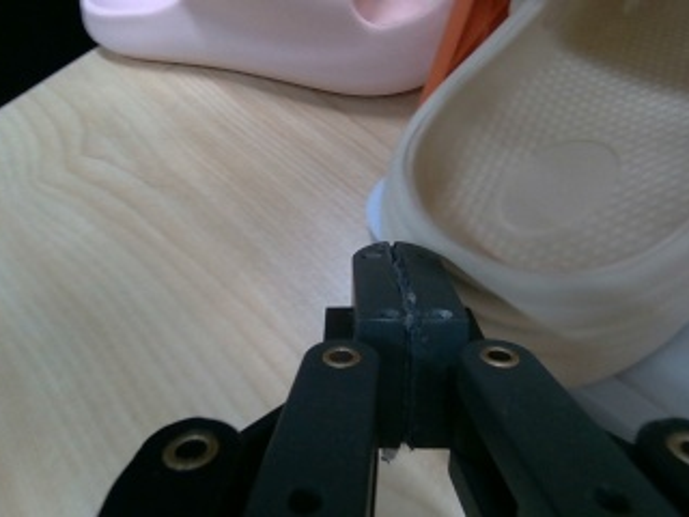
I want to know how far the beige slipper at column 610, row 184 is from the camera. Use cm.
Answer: 12.3 centimetres.
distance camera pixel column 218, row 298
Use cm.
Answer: 18.2 centimetres.
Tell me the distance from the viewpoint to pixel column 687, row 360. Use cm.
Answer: 12.6 centimetres.
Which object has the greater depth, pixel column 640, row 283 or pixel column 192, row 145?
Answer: Pixel column 192, row 145.
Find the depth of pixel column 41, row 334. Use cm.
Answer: 19.1 centimetres.
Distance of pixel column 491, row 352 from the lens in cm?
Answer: 7.4 centimetres.
